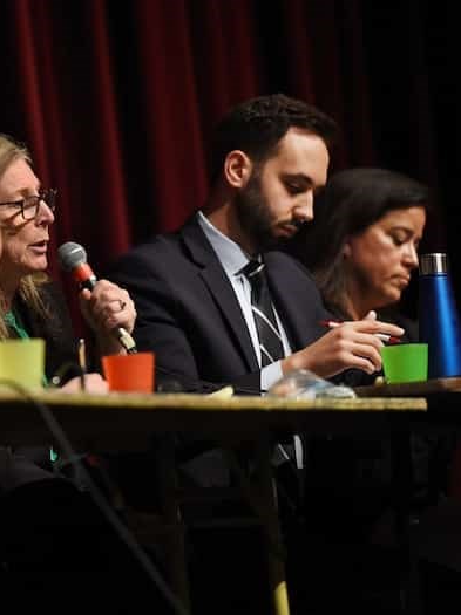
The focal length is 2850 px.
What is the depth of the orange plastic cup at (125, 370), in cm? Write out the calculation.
Edges: (102, 372), (154, 372)
Real span ≈ 7.9 cm
Span in the image = 154 − 102 = 52 px
Distance from the camera = focal length × real span / span in the image = 2850 × 7.9 / 52 = 433.0 cm
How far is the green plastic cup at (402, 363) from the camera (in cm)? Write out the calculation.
Edges: (382, 363), (428, 363)
Real span ≈ 9.1 cm
Span in the image = 428 − 382 = 46 px
Distance from the camera = focal length × real span / span in the image = 2850 × 9.1 / 46 = 563.8 cm
